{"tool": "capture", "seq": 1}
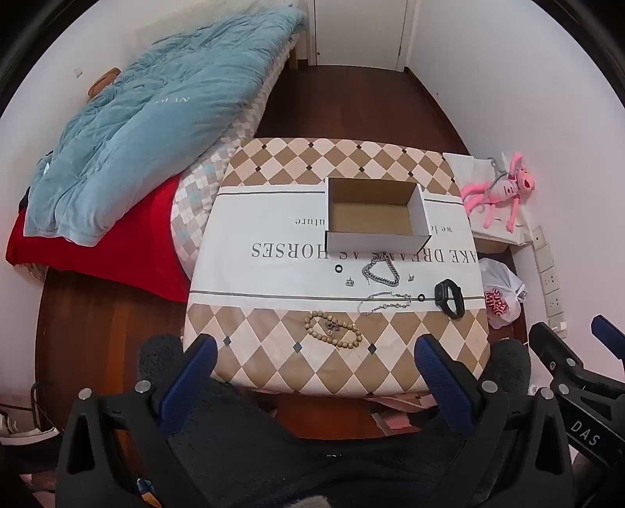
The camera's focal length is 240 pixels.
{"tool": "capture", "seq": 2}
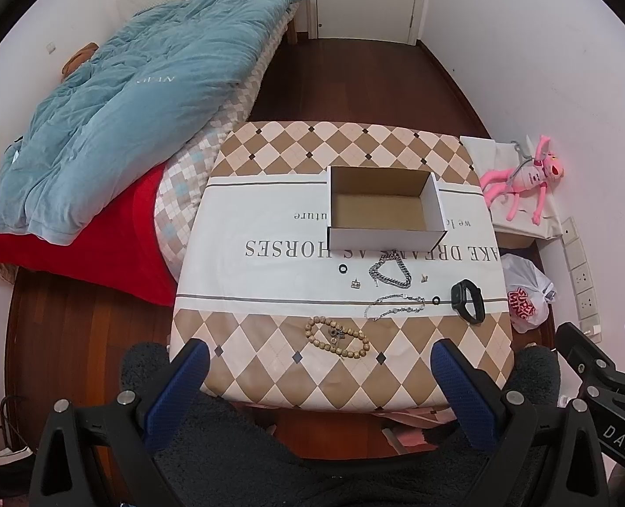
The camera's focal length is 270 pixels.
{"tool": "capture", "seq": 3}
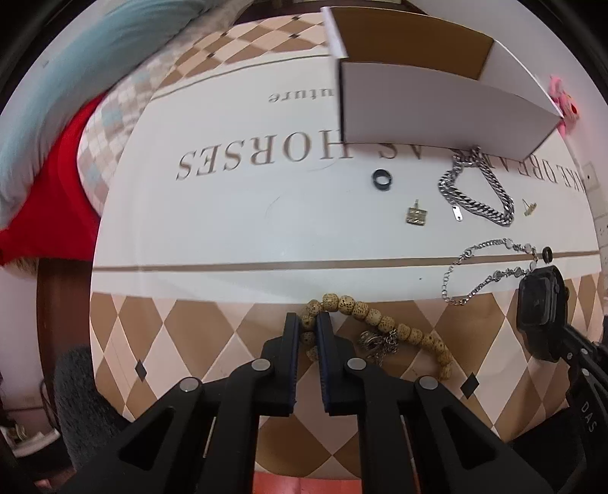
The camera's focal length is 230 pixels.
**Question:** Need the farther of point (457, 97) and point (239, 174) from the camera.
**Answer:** My answer is point (239, 174).

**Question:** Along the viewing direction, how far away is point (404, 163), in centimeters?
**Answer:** Depth: 14.1cm.

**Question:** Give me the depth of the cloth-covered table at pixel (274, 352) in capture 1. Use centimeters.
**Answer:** That's 36.3cm.

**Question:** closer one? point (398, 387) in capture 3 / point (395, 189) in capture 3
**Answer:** That's point (398, 387) in capture 3.

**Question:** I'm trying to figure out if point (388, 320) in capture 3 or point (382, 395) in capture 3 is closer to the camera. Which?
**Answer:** Closer: point (382, 395) in capture 3

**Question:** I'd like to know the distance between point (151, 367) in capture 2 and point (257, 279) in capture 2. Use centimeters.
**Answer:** Looks like 22.7cm.

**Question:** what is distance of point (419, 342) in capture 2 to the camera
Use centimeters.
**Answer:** Around 36.0cm.

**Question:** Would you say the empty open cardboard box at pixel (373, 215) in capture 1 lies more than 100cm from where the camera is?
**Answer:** No.

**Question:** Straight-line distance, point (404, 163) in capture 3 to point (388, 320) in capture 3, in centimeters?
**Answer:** It's about 10.5cm.

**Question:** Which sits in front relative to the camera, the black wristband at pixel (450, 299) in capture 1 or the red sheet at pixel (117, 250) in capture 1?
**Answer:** The black wristband, by the look of it.

